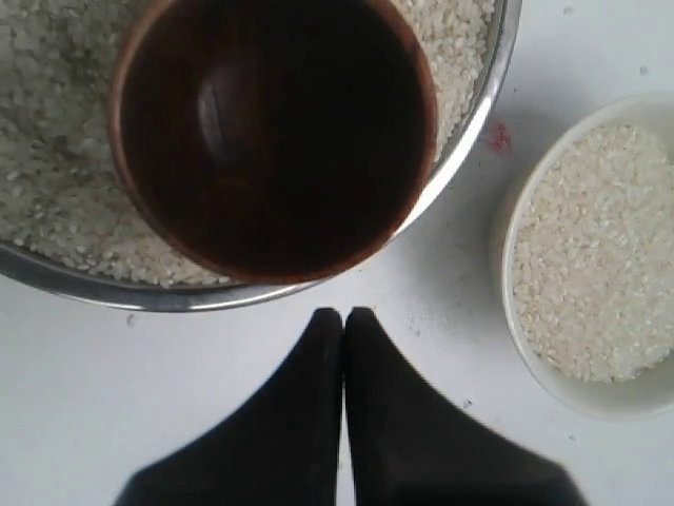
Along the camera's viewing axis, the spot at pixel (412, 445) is 2.6 inches out.
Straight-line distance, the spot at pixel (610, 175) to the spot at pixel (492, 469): 7.2 inches.
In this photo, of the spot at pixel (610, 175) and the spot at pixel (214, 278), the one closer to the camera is the spot at pixel (214, 278).
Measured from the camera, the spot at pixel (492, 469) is 2.4 inches away.
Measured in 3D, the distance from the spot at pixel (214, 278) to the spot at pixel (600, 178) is 6.1 inches.
